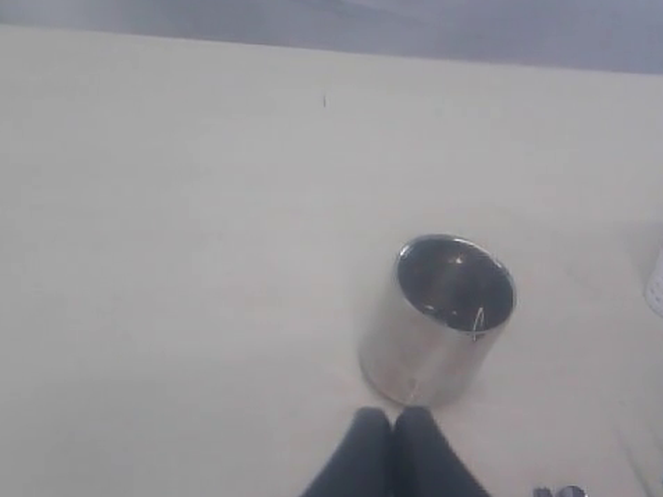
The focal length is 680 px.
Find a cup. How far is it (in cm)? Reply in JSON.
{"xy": [445, 329], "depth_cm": 33.4}
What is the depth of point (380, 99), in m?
0.616
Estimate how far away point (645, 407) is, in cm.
43.8
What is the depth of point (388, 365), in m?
0.364
